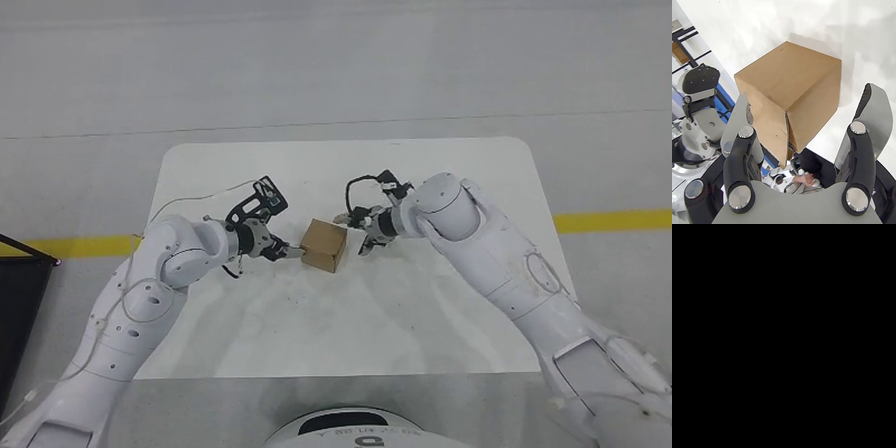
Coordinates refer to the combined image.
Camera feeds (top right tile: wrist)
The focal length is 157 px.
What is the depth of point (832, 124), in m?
0.26
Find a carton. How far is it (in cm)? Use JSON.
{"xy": [794, 80], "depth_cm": 14.1}
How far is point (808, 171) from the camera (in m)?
1.15
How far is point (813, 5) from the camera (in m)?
0.14
